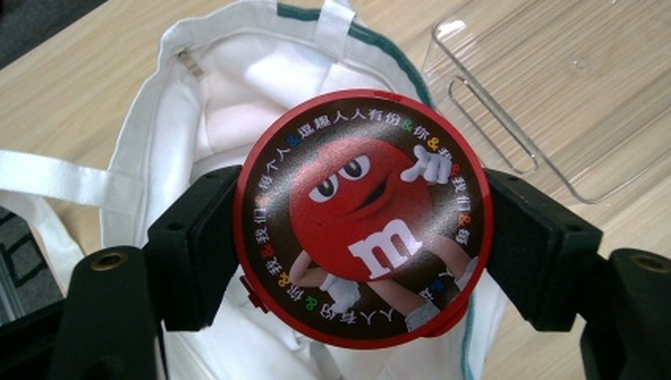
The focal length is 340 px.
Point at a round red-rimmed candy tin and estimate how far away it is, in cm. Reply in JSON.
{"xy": [361, 212], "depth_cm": 8.8}
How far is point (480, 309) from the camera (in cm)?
20.6
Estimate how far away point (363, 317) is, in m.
0.086
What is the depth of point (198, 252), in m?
0.071
